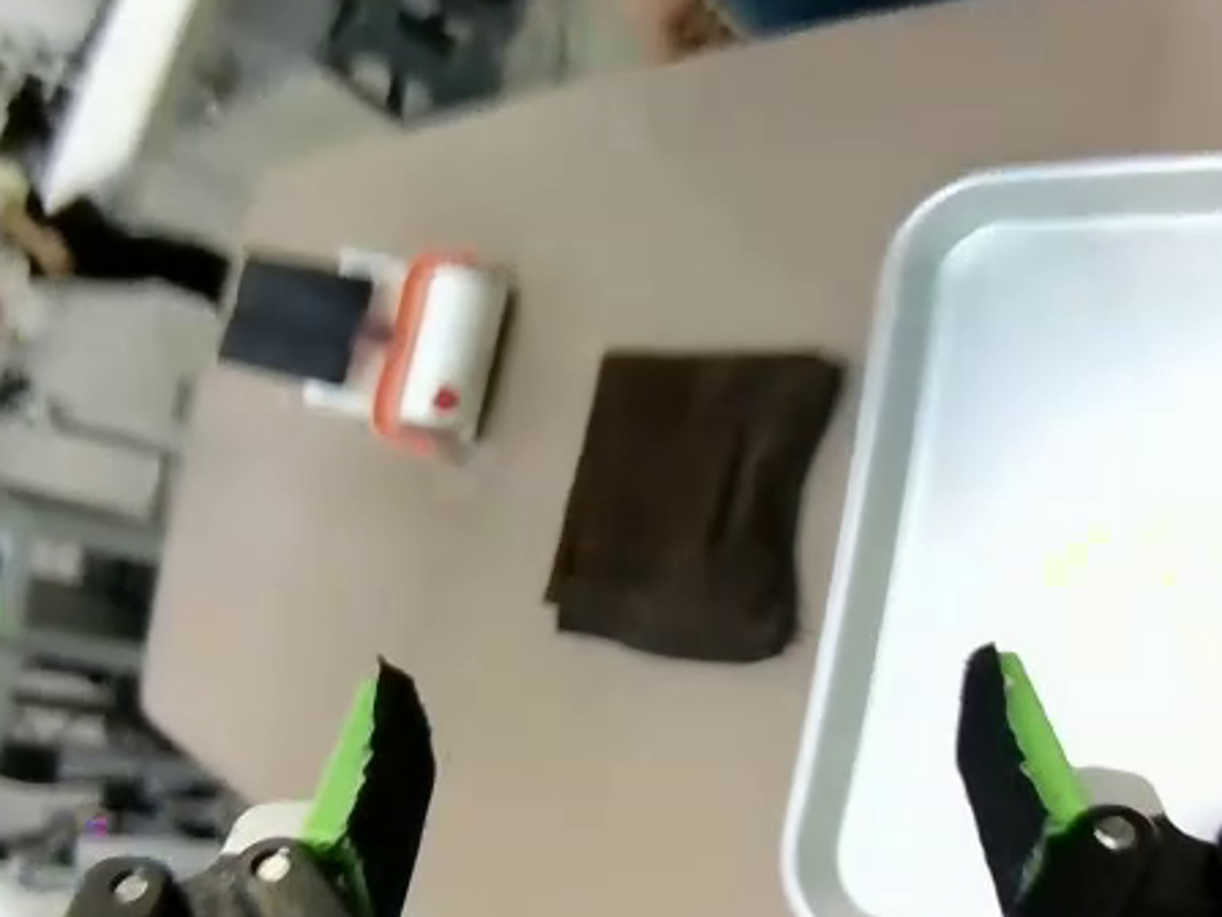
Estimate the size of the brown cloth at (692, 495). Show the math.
True size ≈ 15.9 cm
Opposite edges: (663, 653), (718, 355)
Size in pixels = √((718 − 663)² + (653 − 355)²) = 303 px
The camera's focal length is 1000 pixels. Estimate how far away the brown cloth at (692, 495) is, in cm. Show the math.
Depth = focal length × true size ÷ size in pixels = 1000 × 15.9 ÷ 303 = 52.5 cm
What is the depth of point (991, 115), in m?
0.468
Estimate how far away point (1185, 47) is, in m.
0.405
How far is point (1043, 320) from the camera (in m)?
0.424
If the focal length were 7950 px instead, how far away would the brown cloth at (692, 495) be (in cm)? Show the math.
Depth = focal length × true size ÷ size in pixels = 7950 × 15.9 ÷ 303 = 417.2 cm
